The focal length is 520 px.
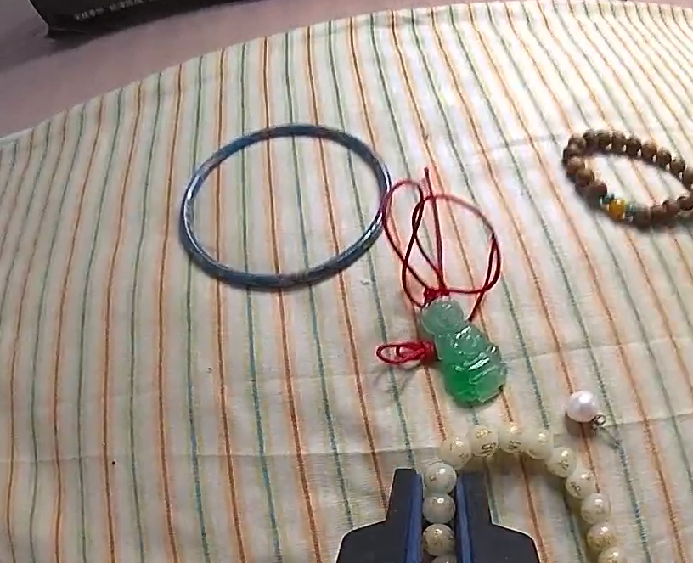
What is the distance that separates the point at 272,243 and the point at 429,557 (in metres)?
0.10

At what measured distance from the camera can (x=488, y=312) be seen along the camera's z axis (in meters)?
0.14

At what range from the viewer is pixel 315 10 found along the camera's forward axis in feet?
0.80

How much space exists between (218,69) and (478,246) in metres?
0.14

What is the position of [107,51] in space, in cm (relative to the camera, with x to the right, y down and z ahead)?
(-13.2, -12.6, 24.3)

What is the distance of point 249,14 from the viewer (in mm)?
247

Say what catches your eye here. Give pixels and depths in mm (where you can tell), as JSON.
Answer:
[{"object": "jade pendant", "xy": [464, 354], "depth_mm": 134}, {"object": "pale bracelet", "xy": [590, 507]}]

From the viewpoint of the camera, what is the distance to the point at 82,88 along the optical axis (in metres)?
0.23

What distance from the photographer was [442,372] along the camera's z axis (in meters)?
0.14

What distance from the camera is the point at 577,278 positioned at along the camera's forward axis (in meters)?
0.15

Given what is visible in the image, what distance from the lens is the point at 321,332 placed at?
14.5 centimetres

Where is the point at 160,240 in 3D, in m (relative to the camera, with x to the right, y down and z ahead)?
(-0.063, -0.015, 0.168)

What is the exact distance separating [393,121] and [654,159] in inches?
3.97

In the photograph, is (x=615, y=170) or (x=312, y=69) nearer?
(x=615, y=170)

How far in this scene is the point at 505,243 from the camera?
0.513ft

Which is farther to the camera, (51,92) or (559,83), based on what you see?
(51,92)

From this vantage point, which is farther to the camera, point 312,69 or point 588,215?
point 312,69
